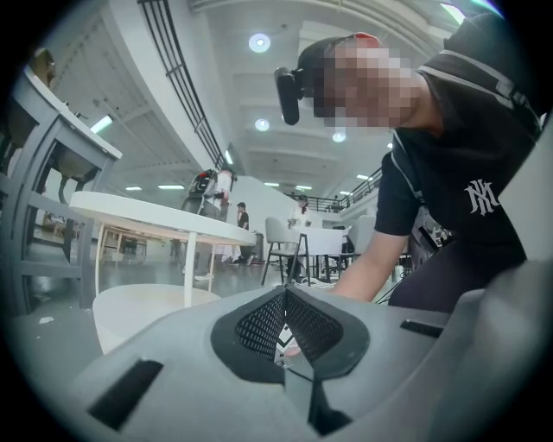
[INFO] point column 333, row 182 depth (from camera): 352.1 inches.
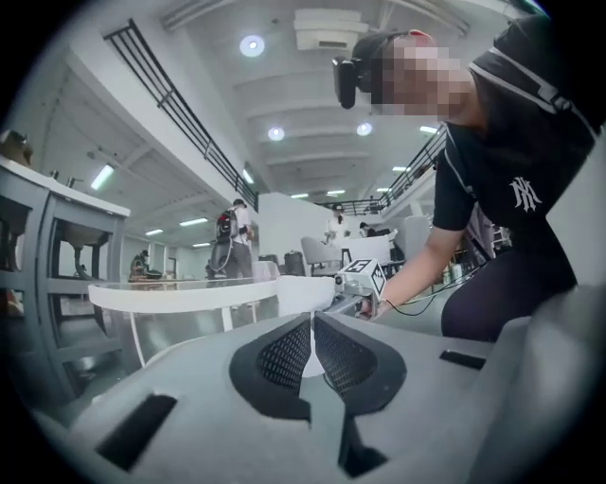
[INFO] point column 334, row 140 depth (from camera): 235.8 inches.
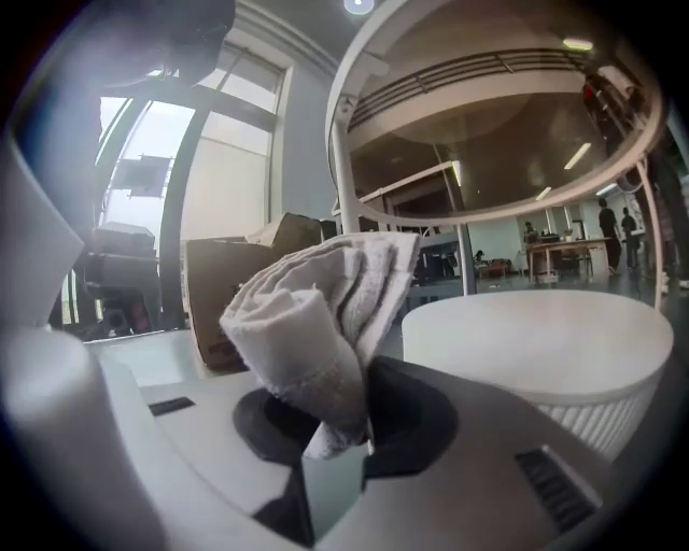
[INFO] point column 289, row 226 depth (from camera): 33.1 inches.
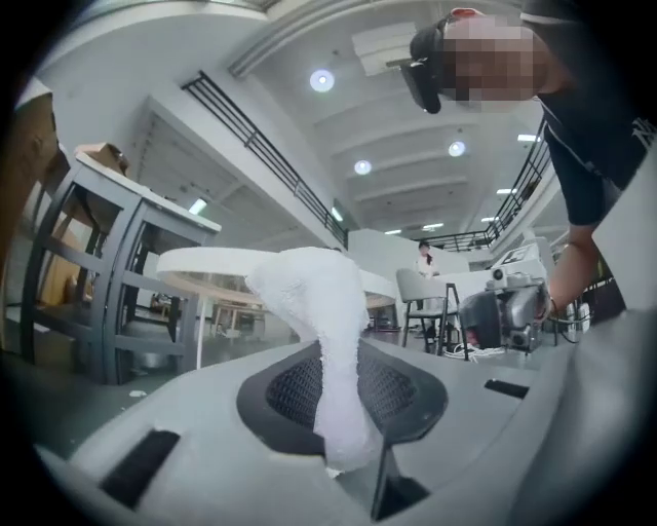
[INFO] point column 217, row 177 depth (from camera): 97.0 inches.
